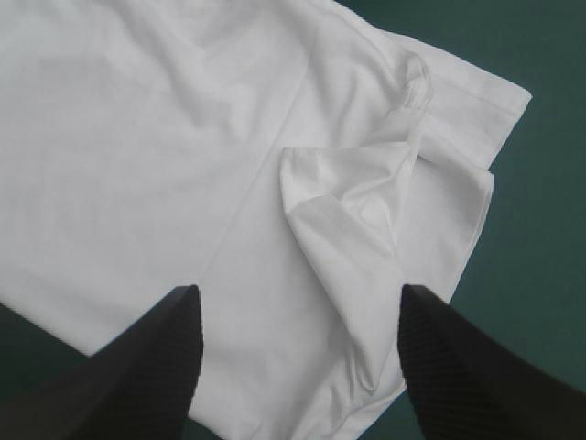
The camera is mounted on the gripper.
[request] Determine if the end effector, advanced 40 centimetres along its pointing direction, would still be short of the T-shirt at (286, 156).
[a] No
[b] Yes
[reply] a
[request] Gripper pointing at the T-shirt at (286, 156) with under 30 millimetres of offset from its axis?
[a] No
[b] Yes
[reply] b
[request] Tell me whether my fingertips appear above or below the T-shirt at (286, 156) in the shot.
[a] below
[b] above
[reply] a
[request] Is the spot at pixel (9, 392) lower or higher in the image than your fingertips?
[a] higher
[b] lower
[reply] b
